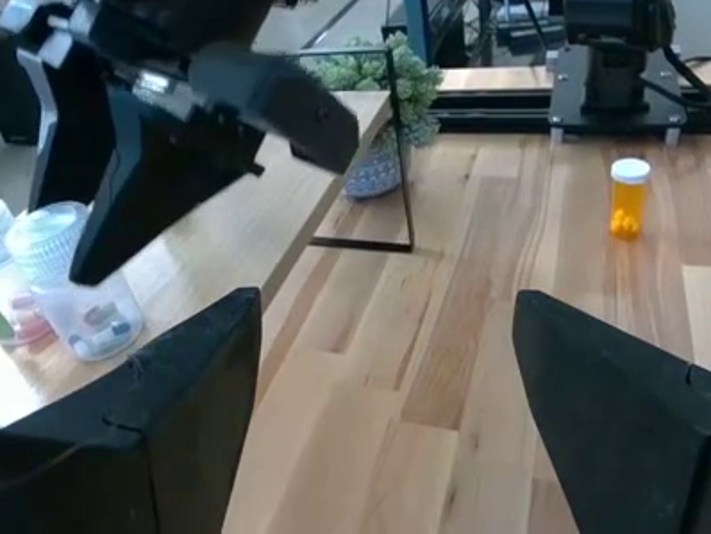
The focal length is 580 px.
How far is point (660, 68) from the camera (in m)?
0.59
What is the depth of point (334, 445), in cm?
35.4
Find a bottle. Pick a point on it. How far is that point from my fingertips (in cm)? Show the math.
Where the fingertips would meet: at (400, 318), depth ≈ 11.0 cm
Bottle: at (90, 311), depth ≈ 23.2 cm
Ahead = object depth - fingertip depth = 23.2 - 11.0 = 12.2 cm
Right of the fingertips ≈ -11.3 cm
Down from the fingertips ≈ 1.9 cm
Total distance = √(ahead² + right² + down²) = √(12.2² + (-11.3)² + 1.9²) = 16.7 cm
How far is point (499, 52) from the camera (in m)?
2.56
